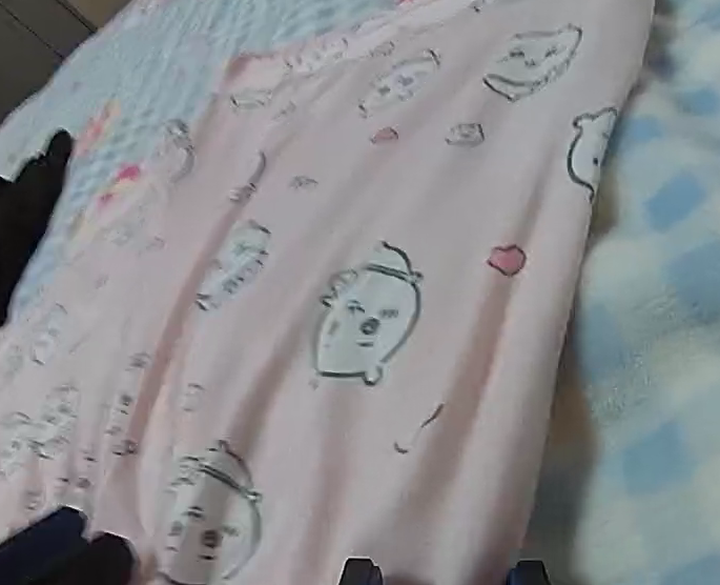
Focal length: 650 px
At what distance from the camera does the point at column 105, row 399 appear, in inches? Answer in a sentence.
The camera sees the point at column 105, row 399 at a depth of 11.1 inches.
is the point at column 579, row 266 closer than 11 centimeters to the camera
No.
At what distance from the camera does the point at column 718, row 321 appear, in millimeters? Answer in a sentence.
The point at column 718, row 321 has a depth from the camera of 110 millimeters.
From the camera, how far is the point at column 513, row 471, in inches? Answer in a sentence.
The point at column 513, row 471 is at a depth of 4.8 inches.
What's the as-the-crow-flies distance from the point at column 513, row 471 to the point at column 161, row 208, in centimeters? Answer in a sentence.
The distance of the point at column 513, row 471 from the point at column 161, row 208 is about 29.9 centimeters.
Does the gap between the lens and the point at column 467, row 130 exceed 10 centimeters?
Yes.
